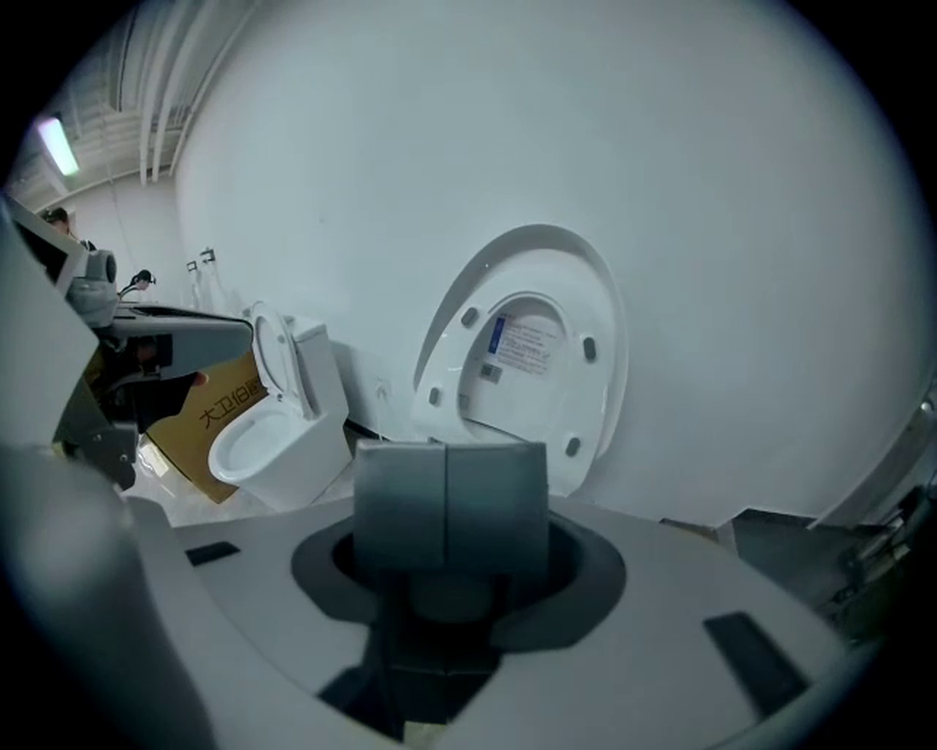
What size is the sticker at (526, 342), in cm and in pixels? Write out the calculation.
Physical size ~ 12.3 cm
Endpoints: (496, 333), (553, 350)
Size in pixels = sqrt((553 - 496)**2 + (350 - 333)**2) = 59 px
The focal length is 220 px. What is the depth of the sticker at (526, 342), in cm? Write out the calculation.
Distance = focal length * physical size / size in pixels = 220 * 12.3 / 59 = 45.9 cm
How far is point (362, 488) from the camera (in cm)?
6.7
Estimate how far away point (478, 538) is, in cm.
6.5
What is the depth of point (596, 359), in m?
0.35
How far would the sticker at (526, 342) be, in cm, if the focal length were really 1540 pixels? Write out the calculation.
Distance = focal length * physical size / size in pixels = 1540 * 12.3 / 59 = 321.1 cm
